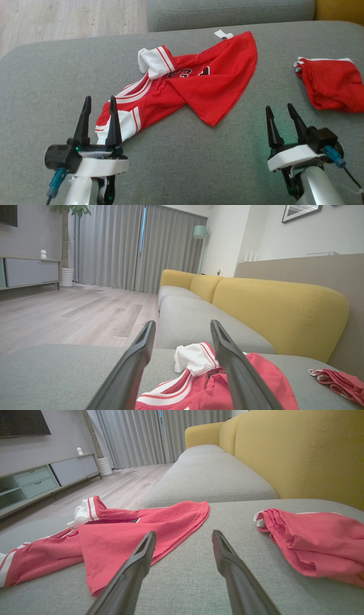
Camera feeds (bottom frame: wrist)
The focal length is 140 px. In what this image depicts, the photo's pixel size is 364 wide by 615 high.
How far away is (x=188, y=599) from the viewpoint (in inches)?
6.32

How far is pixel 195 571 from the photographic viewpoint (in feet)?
0.620

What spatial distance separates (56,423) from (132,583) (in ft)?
11.115

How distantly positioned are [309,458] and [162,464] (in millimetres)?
3378

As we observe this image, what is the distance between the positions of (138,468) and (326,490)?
3.448 metres

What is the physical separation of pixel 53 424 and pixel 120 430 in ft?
4.523

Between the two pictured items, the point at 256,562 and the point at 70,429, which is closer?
the point at 256,562

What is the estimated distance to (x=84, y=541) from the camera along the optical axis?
229 millimetres

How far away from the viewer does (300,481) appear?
45.6cm

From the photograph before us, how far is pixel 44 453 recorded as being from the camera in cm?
200.6

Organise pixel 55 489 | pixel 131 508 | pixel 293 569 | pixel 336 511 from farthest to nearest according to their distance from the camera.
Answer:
pixel 55 489, pixel 131 508, pixel 336 511, pixel 293 569

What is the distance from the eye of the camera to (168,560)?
21.2 cm

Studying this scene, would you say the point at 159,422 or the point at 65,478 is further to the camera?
the point at 159,422

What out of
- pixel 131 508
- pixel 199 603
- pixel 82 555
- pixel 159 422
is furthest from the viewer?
pixel 159 422

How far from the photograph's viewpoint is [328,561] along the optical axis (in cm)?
14.1

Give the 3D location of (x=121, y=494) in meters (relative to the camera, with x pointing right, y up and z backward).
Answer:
(-0.763, 0.367, -1.762)

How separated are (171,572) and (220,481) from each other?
491 mm

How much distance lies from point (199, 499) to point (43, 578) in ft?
1.543

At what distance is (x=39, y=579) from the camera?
212 millimetres

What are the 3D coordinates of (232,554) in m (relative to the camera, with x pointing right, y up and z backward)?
(0.030, -0.018, -0.083)

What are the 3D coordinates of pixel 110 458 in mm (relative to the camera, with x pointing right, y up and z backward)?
(-1844, 1667, -3537)

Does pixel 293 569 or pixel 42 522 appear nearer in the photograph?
pixel 293 569

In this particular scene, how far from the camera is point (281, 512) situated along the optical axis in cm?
20.4
